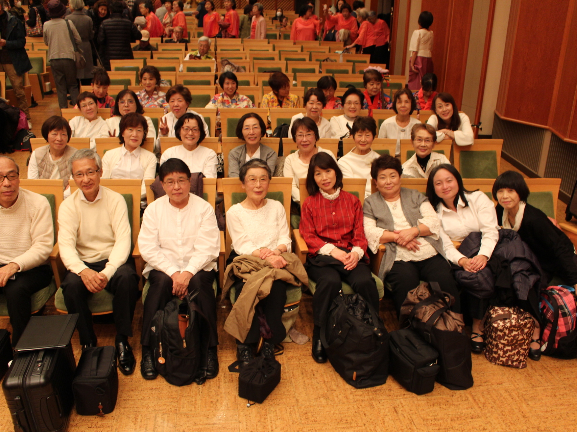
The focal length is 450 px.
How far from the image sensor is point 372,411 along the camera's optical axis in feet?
6.76

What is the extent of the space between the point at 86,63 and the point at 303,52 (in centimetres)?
337

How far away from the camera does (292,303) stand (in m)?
2.42

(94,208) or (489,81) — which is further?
(489,81)

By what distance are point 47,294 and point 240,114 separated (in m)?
2.35

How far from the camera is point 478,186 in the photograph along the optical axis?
9.87ft

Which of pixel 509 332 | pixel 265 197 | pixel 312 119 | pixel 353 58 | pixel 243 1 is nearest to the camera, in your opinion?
pixel 509 332

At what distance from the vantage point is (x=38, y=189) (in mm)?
2676

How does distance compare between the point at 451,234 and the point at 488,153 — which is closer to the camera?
the point at 451,234

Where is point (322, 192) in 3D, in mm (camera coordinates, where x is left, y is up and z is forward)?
(-202, 138, 2705)

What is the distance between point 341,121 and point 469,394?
102 inches

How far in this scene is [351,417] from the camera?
202 cm

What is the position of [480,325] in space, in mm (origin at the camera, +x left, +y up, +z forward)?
(-1061, -605, 2518)

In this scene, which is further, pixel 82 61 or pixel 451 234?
pixel 82 61

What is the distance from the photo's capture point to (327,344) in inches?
89.7

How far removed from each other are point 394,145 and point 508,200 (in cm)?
121

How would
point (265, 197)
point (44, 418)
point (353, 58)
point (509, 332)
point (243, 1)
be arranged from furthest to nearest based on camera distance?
point (243, 1), point (353, 58), point (265, 197), point (509, 332), point (44, 418)

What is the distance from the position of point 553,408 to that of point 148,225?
2.17 meters

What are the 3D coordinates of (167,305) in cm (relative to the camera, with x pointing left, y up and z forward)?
(60, -44, 222)

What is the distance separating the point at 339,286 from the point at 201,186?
108 cm

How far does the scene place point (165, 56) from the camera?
21.9ft

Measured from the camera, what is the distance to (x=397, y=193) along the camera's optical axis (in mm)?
2758

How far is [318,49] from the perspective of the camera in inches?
316
